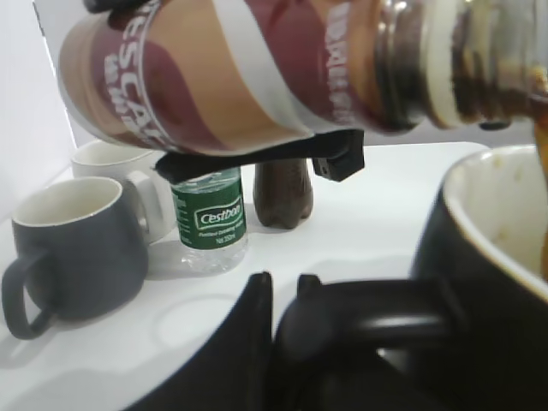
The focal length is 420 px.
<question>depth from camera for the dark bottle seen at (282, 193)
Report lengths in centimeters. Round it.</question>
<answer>Approx. 40 centimeters.</answer>
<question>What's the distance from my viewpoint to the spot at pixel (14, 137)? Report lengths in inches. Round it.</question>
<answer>Approx. 19 inches.</answer>
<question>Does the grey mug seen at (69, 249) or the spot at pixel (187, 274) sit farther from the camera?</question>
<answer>The spot at pixel (187, 274).</answer>
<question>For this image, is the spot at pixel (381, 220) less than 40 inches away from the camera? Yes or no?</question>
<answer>Yes.</answer>
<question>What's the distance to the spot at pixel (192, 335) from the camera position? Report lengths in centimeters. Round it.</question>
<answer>Approx. 30 centimeters.</answer>
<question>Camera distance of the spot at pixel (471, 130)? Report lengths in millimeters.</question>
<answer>Approx. 612 millimeters.</answer>
